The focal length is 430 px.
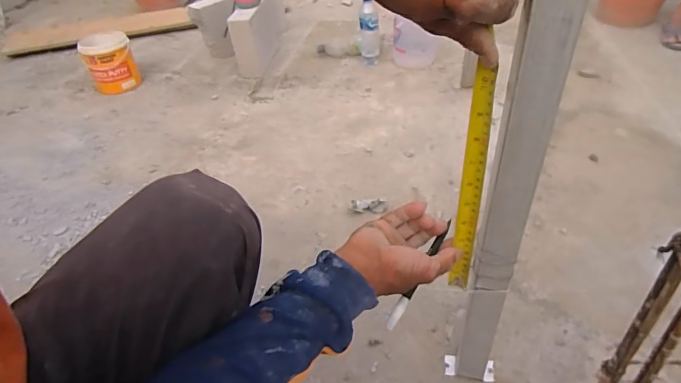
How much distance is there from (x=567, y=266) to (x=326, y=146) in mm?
638

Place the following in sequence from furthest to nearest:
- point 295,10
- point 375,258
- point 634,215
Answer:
point 295,10
point 634,215
point 375,258

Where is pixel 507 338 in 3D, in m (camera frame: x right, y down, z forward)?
(0.266, 0.235, 0.692)

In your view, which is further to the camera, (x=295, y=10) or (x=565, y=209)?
(x=295, y=10)

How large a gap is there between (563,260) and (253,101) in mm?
1029

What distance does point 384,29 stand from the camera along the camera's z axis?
1971 millimetres

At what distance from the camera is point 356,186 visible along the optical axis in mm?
1020

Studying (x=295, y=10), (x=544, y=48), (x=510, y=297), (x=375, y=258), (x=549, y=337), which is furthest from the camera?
(x=295, y=10)

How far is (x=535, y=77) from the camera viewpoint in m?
0.335

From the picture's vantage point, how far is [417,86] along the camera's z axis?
141.1 cm

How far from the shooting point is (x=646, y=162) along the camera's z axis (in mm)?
1020

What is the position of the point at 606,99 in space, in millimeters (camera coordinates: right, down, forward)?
(772, -268, 1260)

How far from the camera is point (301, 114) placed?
51.98 inches

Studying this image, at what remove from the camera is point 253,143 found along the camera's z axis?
122.5 cm

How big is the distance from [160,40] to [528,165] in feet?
6.556

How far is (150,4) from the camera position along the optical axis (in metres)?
2.269

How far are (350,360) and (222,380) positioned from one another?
1.311 feet

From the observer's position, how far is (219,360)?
33.6cm

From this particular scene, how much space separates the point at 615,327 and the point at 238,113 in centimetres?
111.6

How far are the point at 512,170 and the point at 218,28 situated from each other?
1429 millimetres

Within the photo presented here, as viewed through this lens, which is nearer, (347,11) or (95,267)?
(95,267)

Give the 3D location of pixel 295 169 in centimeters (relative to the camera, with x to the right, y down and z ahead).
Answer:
(-11.3, -5.4, 109.9)

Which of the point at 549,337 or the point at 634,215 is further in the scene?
the point at 634,215
